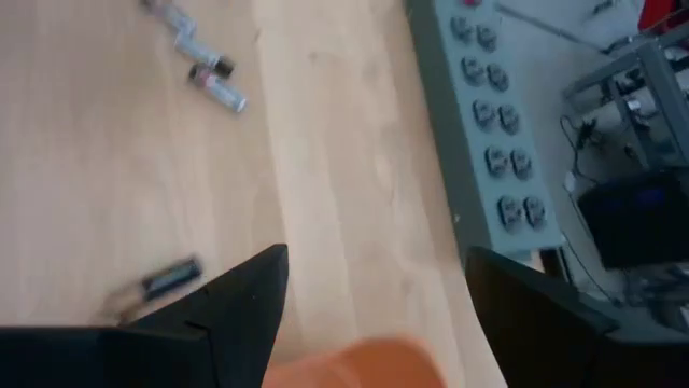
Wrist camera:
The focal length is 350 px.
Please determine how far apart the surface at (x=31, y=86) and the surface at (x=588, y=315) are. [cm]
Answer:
27.7
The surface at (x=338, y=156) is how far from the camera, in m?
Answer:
0.294
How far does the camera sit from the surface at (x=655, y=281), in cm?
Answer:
214.6
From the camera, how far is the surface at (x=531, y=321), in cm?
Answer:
7.5
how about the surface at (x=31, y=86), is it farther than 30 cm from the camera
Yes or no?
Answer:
no
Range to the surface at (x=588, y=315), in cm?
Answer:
6.3
